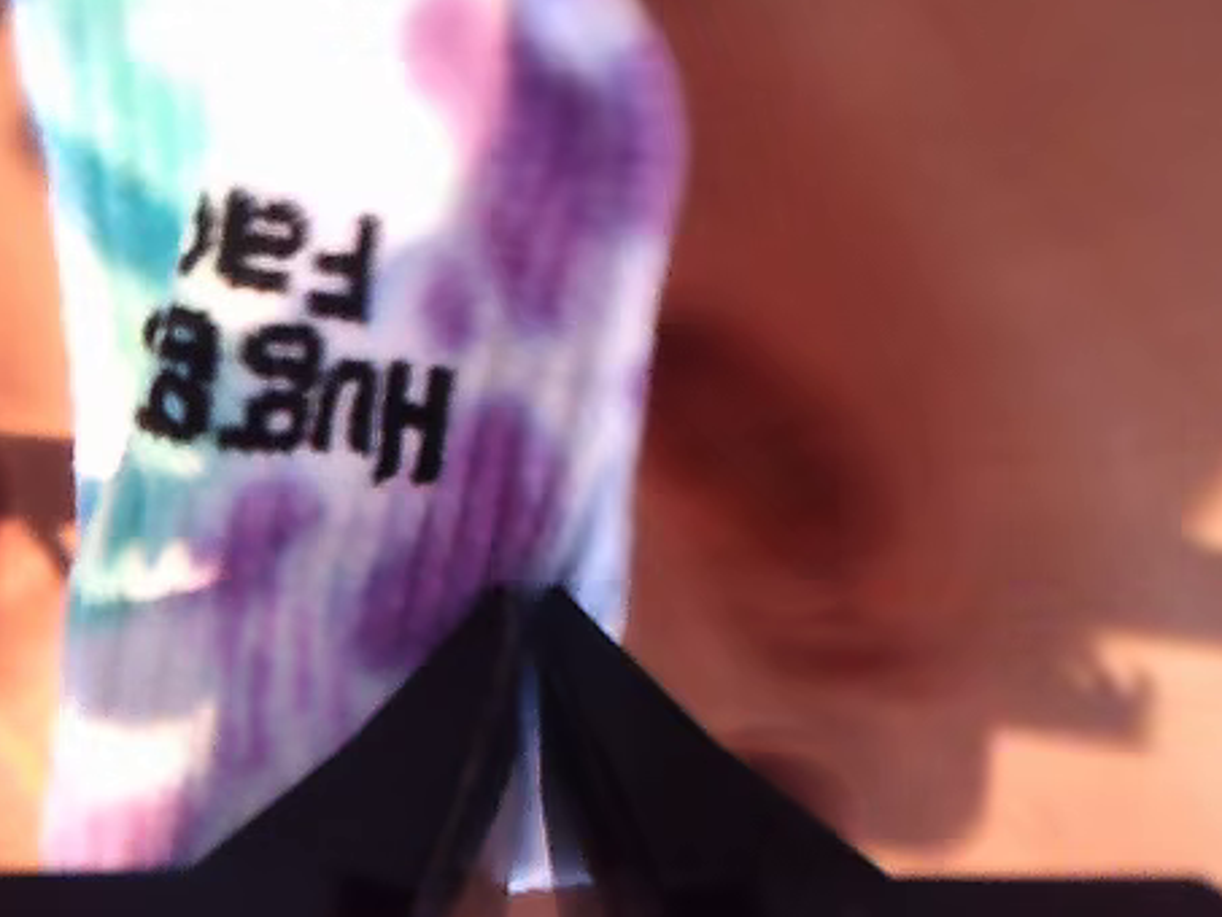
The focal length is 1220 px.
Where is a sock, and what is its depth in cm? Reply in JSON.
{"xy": [343, 66], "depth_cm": 12.3}
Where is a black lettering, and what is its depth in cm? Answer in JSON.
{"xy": [427, 416], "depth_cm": 12.5}
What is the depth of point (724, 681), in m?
0.14
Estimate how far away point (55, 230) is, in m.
0.14
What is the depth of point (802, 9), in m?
0.12
